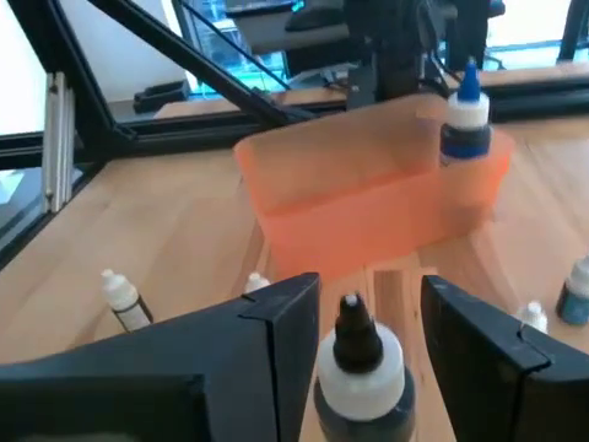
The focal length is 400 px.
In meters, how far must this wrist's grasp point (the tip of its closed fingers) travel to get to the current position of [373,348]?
0.019

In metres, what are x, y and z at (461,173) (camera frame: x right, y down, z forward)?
(0.111, -0.031, 0.253)

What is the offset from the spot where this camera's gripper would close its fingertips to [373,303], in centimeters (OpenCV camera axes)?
(2.9, 3.5, 14.6)

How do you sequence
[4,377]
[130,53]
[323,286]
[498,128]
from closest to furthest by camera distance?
[4,377]
[323,286]
[498,128]
[130,53]

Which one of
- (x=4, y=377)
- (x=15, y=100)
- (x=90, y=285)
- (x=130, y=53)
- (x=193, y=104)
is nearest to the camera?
(x=4, y=377)

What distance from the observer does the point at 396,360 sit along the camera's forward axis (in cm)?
11.7

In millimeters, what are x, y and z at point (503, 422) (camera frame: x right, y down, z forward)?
(34, 33, 61)

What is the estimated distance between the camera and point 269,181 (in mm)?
331

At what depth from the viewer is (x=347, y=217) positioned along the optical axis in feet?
0.813

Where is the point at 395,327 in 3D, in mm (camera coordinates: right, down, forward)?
(62, 65, 236)

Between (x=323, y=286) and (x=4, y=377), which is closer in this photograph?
(x=4, y=377)

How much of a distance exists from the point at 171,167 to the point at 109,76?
125.91 inches

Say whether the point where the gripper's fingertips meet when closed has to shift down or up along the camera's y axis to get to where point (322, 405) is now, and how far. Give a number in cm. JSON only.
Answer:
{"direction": "down", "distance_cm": 4.0}

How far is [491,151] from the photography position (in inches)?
10.12

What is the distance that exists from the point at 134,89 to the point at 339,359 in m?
3.565

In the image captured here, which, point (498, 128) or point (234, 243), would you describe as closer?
point (234, 243)

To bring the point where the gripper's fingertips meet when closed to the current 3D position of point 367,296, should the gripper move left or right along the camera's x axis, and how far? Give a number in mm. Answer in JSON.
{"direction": "right", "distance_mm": 26}

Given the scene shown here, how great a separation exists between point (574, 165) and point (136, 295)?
14.69 inches

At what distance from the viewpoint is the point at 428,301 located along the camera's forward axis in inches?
3.69

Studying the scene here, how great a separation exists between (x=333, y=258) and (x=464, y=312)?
0.191 m

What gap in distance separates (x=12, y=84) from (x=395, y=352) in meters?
2.908

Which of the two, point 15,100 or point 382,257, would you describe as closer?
point 382,257

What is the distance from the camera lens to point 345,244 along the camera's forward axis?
26.1 centimetres

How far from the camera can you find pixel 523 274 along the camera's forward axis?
0.811 feet

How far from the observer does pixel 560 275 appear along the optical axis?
240 millimetres

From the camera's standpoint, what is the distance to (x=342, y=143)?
0.328m

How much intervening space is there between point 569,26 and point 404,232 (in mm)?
2657
